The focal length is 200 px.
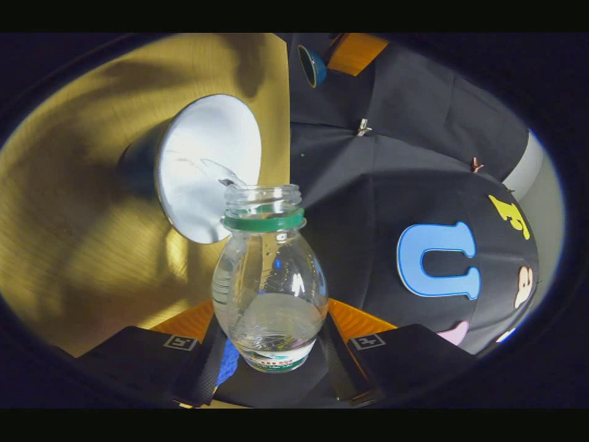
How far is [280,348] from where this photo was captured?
0.296 ft

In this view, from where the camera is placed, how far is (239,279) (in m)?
0.086

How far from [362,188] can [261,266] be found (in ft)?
1.715

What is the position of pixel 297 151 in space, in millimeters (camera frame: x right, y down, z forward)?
(17, -280, 652)

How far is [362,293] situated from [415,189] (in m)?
0.369

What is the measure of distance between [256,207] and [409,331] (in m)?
0.105

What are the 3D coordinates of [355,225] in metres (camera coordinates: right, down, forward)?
(0.172, 0.014, 0.526)

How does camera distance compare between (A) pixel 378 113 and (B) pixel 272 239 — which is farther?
(A) pixel 378 113

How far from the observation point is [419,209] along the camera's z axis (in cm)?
47.1

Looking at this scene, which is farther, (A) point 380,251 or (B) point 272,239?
(A) point 380,251

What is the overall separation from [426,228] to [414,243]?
0.063m

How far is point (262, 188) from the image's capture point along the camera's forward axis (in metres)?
0.081

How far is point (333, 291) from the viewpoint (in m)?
0.503

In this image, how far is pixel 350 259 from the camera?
510 millimetres

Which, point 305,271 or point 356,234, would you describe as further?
point 356,234

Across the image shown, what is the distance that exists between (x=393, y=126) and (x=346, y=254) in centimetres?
50.8

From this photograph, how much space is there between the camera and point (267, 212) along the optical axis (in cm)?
8.3

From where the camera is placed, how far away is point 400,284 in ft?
1.459

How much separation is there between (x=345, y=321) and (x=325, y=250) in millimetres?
447

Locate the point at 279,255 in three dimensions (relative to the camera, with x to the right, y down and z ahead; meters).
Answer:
(-0.007, 0.018, 0.088)

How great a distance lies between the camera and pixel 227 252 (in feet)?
0.297
